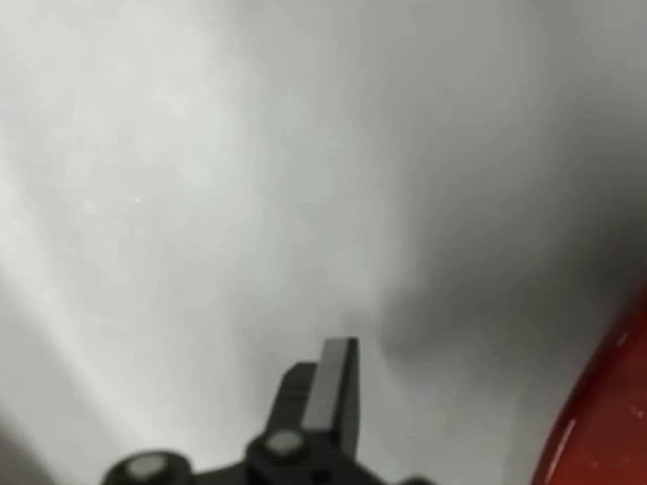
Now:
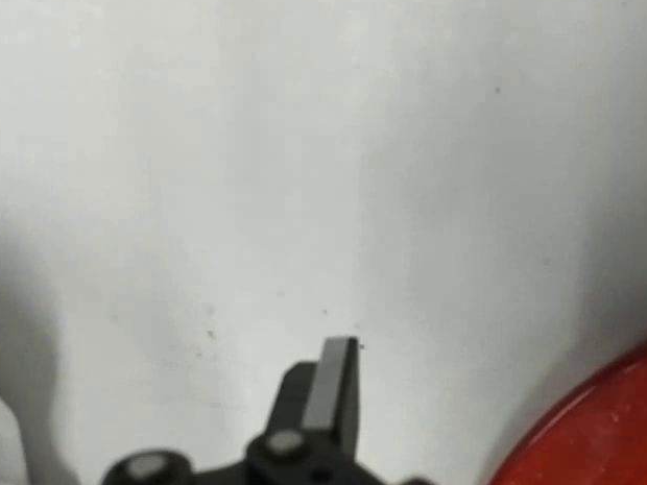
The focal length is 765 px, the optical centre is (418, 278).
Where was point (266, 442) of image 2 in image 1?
on the gripper
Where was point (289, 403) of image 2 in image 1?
on the gripper
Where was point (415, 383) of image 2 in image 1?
out of view
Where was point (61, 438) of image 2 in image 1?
out of view
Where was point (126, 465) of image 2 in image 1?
on the gripper
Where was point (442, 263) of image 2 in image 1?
out of view
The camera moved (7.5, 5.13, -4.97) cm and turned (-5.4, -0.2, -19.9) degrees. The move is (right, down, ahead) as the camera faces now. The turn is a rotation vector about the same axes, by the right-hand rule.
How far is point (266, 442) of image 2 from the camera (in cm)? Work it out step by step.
In image 1: it moves with the camera, so can't triangulate
Estimated depth ~ 11.7 cm
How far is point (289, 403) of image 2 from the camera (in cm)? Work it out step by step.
In image 1: it moves with the camera, so can't triangulate
Estimated depth ~ 13.8 cm
